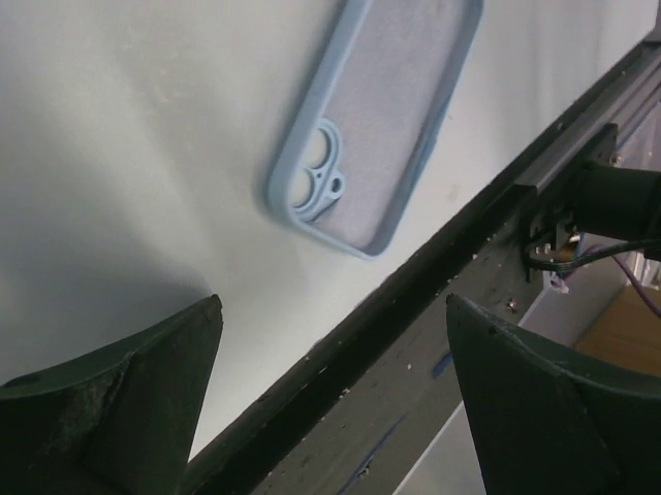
Question: what depth is the blue case at (377, 124) at
(1) 9 centimeters (2) 19 centimeters
Answer: (2)

Question: For this image, determine the depth of the spot at pixel (382, 146).
(1) 30 centimeters (2) 19 centimeters
Answer: (2)

Question: How long would a straight line from the black rail at (413, 310) to the blue case at (377, 124) be?
(1) 17 centimeters (2) 24 centimeters (3) 12 centimeters (4) 35 centimeters
Answer: (3)

Question: Please estimate how far the spot at pixel (219, 382) lies from the spot at pixel (165, 15).
(1) 43 centimeters (2) 13 centimeters (3) 19 centimeters (4) 29 centimeters
Answer: (2)

Question: What's the z-distance of the black rail at (413, 310) from the camera?
(1) 52 centimeters (2) 12 centimeters (3) 6 centimeters (4) 25 centimeters
Answer: (4)

Question: Please give distance of the spot at pixel (116, 252) from the spot at pixel (606, 405).
(1) 21 centimeters (2) 13 centimeters
Answer: (2)

